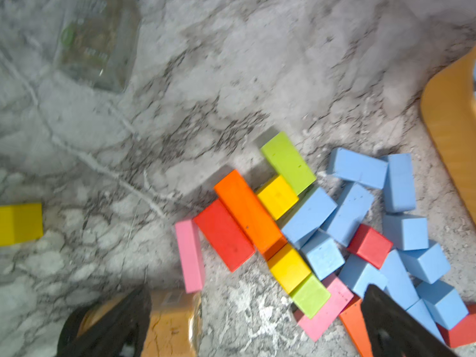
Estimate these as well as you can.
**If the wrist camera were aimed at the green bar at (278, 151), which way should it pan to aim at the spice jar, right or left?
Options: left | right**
left

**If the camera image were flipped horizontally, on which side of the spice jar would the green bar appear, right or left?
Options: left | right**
left

